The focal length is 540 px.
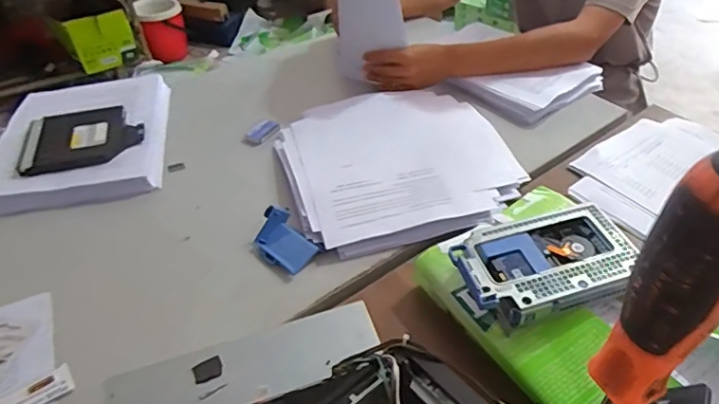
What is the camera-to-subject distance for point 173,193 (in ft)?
2.722

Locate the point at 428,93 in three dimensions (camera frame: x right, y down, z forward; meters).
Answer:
(0.124, -0.191, 0.941)

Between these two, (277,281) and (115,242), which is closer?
(277,281)

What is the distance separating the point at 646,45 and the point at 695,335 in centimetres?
122.2

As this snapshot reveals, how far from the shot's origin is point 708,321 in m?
0.152

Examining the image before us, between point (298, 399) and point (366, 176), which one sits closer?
point (298, 399)

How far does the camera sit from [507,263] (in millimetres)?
541

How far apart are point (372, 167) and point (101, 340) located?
0.387 metres

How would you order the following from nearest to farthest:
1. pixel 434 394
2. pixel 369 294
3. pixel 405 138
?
1. pixel 434 394
2. pixel 369 294
3. pixel 405 138

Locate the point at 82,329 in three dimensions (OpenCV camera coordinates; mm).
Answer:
(-310, 145, 651)

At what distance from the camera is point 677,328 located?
6.15 inches

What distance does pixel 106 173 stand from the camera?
2.828 feet

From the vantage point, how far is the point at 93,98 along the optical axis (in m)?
1.041

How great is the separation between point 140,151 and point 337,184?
1.125 ft

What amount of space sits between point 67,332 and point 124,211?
8.44 inches

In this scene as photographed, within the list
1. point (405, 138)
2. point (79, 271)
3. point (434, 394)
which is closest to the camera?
point (434, 394)

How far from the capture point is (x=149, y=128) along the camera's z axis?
0.932m

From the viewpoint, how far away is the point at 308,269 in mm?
683

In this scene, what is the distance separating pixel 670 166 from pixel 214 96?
78.7cm

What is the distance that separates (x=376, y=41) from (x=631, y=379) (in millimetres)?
879

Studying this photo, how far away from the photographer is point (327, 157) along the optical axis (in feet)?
2.596

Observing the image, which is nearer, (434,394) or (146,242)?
(434,394)

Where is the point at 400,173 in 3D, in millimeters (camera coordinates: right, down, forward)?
(61, -41, 760)
